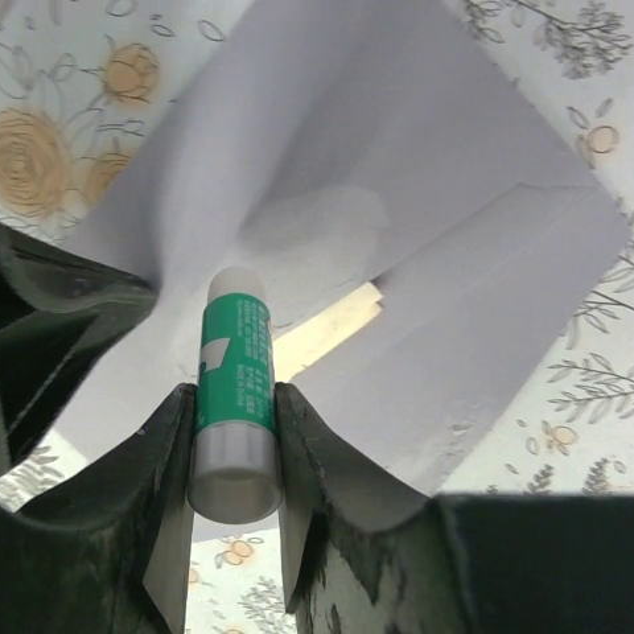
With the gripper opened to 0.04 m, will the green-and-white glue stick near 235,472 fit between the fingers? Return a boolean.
true
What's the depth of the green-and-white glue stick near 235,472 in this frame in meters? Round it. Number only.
0.11
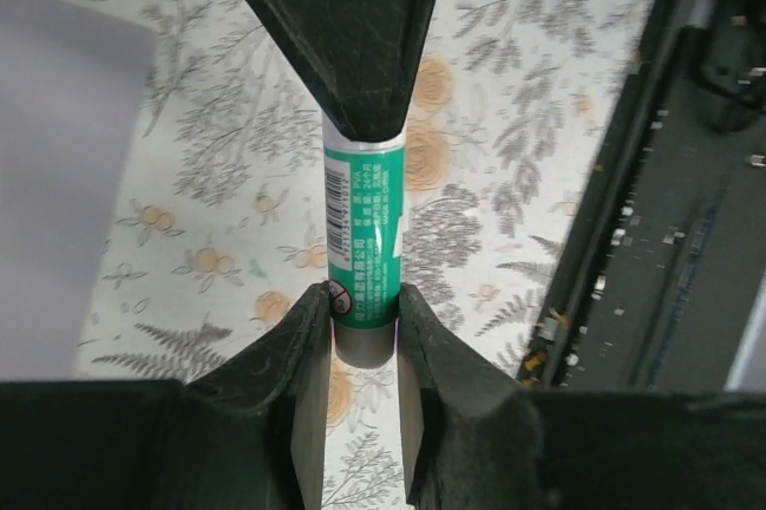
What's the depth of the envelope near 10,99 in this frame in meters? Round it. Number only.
0.25
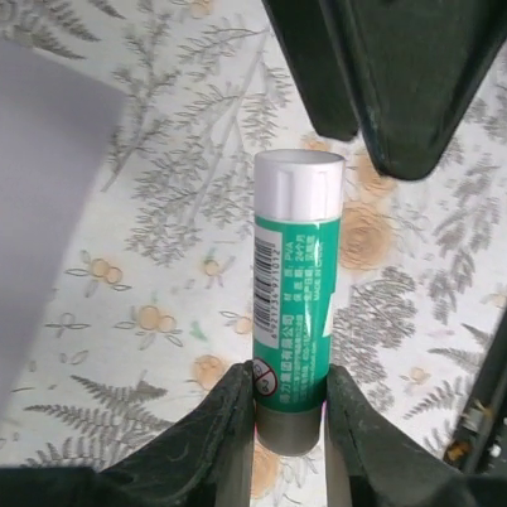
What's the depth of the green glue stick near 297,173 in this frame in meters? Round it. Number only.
0.11
